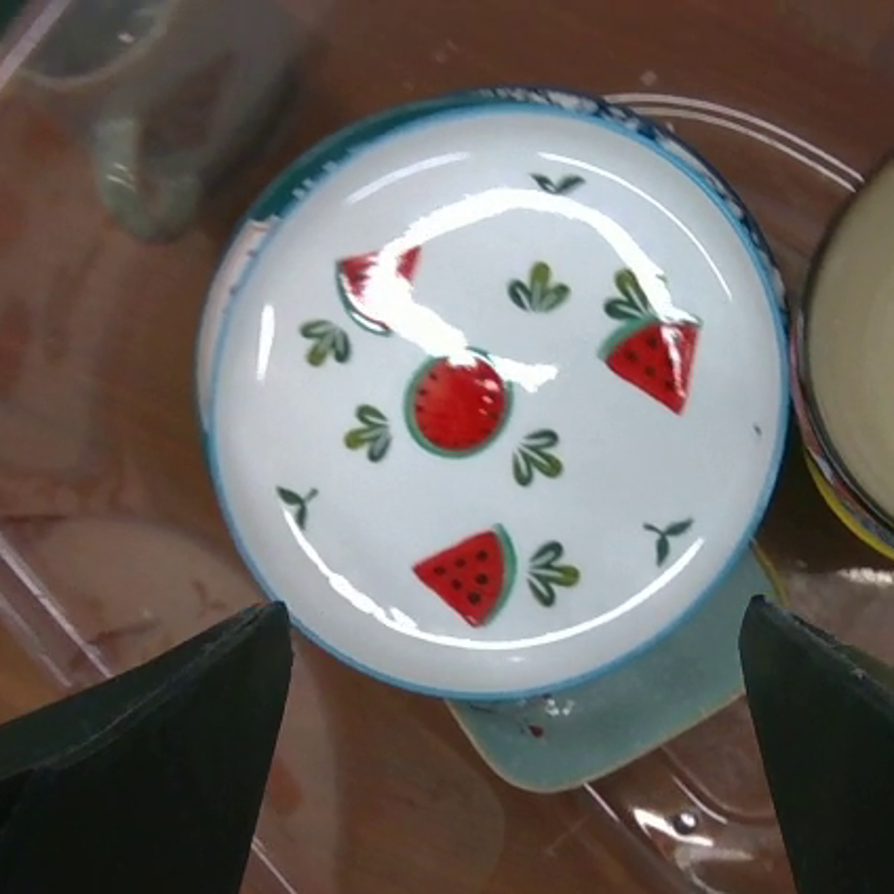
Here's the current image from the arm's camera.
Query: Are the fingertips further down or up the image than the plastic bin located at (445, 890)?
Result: Up.
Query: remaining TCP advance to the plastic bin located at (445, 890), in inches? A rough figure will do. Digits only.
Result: 1
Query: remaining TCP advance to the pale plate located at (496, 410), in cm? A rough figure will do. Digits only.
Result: 14
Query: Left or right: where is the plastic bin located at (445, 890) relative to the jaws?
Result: left
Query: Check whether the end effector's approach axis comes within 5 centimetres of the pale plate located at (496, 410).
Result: No.
